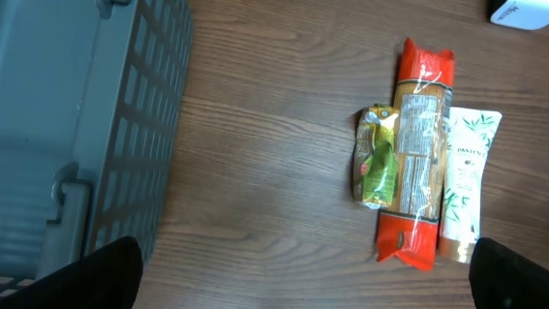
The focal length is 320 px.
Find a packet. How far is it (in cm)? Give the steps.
Location: (374, 152)
Endpoints: (374, 208), (376, 105)
Size in the image = √((376 − 374)² + (208 − 105)²) = 103 px
Actual size ≈ 12.8 cm
Depth = focal length × actual size ÷ size in the image = 320 × 12.8 ÷ 103 = 39.8 cm
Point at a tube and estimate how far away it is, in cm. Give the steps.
Location: (472, 123)
Endpoints: (459, 261), (476, 110)
Size in the image = √((476 − 459)² + (261 − 110)²) = 152 px
Actual size ≈ 21.0 cm
Depth = focal length × actual size ÷ size in the image = 320 × 21.0 ÷ 152 = 44.2 cm
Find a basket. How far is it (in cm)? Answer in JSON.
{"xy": [73, 45], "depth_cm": 39.8}
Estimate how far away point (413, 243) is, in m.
0.398
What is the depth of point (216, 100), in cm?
43.3
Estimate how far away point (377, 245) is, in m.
0.425
